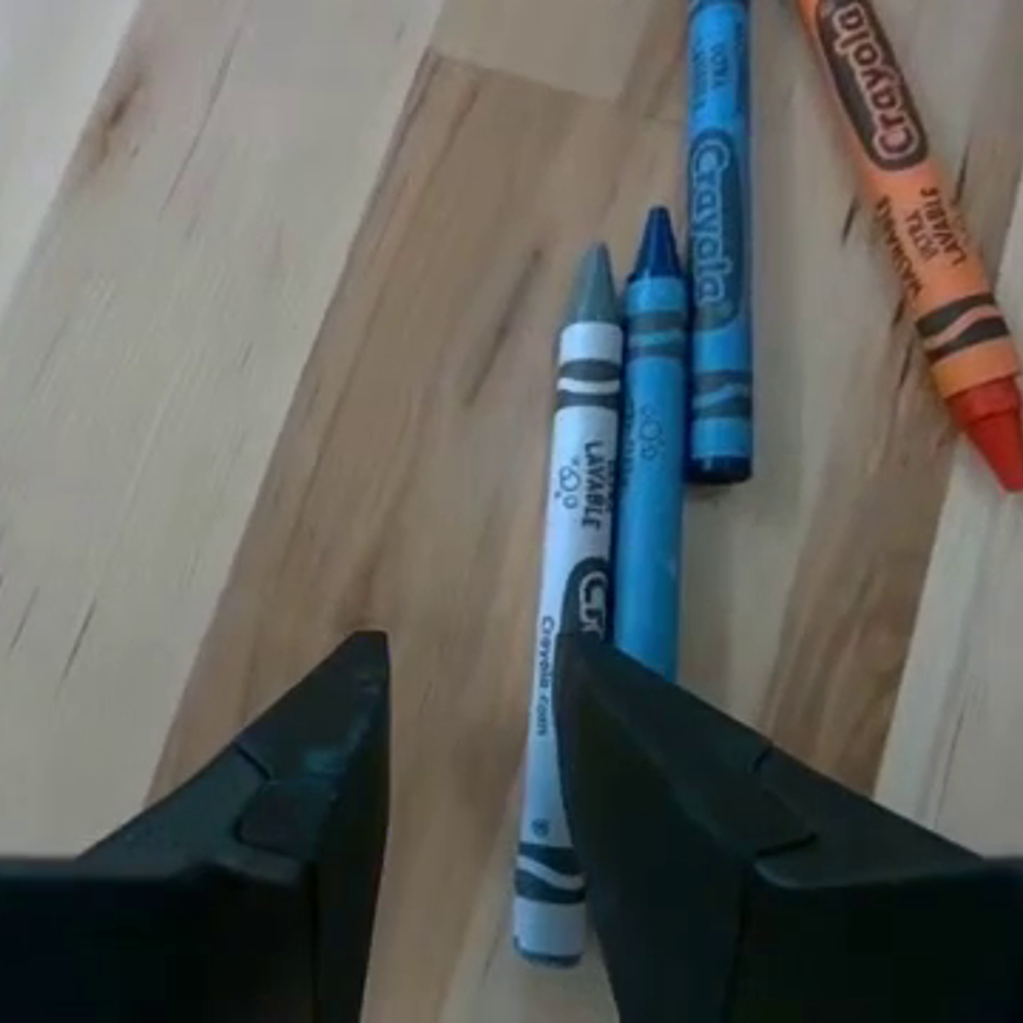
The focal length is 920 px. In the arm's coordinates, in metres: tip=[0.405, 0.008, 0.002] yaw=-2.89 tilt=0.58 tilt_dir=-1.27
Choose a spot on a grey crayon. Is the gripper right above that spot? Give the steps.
Grey crayon: at (564, 609)
Spot straight below the gripper: (478, 684)
Gap right in the picture: about 0.010 m
Gap up in the picture: about 0.009 m
Picture right, in the arm's axes = (cos(yaw), sin(yaw)) = (cos(-2.89), sin(-2.89)) = (-0.969, -0.249)
Picture up, in the arm's axes = (-sin(yaw), cos(yaw)) = (0.249, -0.969)
Move = gap right * picture right + gap up * picture up = 0.010 * (-0.969, -0.249) + 0.009 * (0.249, -0.969) = (-0.007, -0.011) m
Target = tip + move = (0.405, 0.008) + (-0.007, -0.011) = (0.398, -0.003) m
Distance to move = sqrt((-0.007)^2 + (-0.011)^2) = 0.013 m
Lined up (within 0.02 m)? 0.013 < 0.02, so yes
